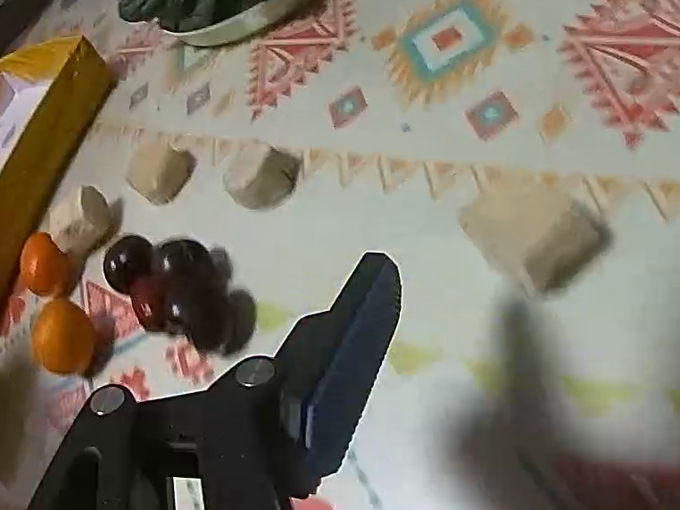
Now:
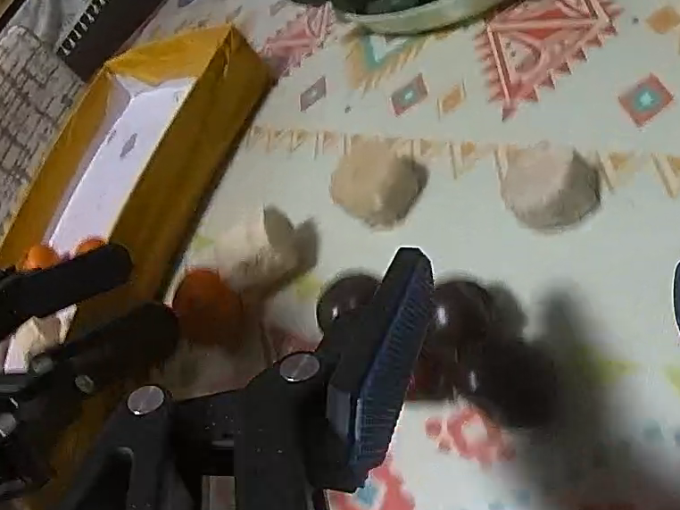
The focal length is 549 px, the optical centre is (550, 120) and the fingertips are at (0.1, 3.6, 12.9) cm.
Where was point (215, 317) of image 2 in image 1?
[50, 272]
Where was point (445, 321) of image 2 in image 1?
[168, 269]
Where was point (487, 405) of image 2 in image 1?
[191, 334]
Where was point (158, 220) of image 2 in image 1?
[19, 200]
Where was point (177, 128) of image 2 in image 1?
[34, 123]
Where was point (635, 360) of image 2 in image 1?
[293, 311]
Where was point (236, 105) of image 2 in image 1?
[83, 104]
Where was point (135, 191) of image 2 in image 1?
[0, 176]
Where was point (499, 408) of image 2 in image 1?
[197, 337]
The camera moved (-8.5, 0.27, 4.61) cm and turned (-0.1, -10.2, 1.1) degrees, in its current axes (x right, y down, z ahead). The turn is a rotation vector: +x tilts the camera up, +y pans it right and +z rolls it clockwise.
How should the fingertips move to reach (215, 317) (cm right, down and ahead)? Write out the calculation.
Same point in image 1: (50, 272)
Lens distortion: too large to triangulate
Estimated depth ≈ 17.8 cm
Right of the camera ≈ -13.3 cm
Down from the camera ≈ 7.8 cm
Offset = (right, down, depth) - fingertips = (-13.3, 7.8, 17.8) - (0.1, 3.6, 12.9) = (-13.4, 4.2, 4.9) cm
If I closed now, would that point be between the fingertips? no
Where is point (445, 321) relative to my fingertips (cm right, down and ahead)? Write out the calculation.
Same point in image 1: (168, 269)
Lens distortion: too large to triangulate
Estimated depth ≈ 14.5 cm
Right of the camera ≈ -2.9 cm
Down from the camera ≈ 5.6 cm
Offset = (right, down, depth) - fingertips = (-2.9, 5.6, 14.5) - (0.1, 3.6, 12.9) = (-3.0, 2.0, 1.6) cm
If I closed now, would that point be between the fingertips? no
